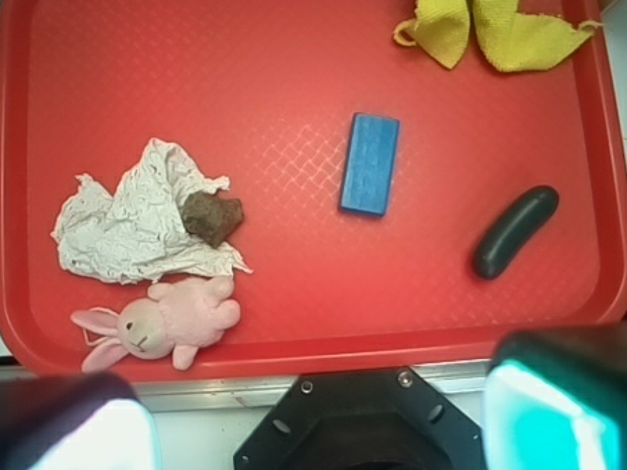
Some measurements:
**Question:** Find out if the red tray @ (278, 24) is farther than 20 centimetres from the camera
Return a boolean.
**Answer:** True

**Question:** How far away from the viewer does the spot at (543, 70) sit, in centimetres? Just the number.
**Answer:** 30

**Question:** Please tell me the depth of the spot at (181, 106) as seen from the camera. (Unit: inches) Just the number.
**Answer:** 12

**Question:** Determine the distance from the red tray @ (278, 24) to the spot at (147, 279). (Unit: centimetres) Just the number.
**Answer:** 19

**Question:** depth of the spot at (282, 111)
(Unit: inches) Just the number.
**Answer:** 12

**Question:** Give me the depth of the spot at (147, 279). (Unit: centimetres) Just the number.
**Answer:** 28

